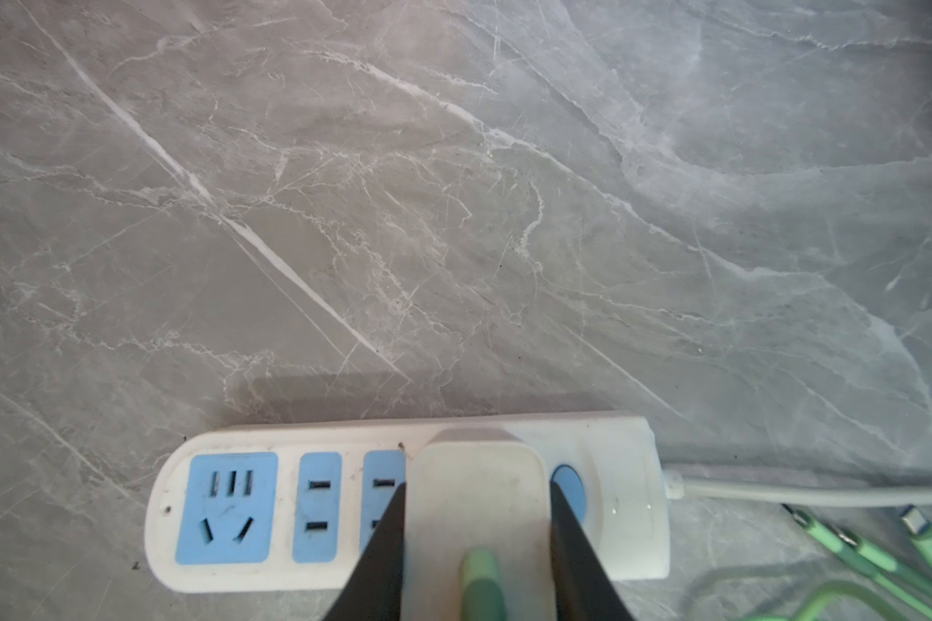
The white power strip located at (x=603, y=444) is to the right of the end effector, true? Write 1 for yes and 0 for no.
1
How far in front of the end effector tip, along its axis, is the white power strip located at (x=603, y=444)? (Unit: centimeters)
3.3 centimeters
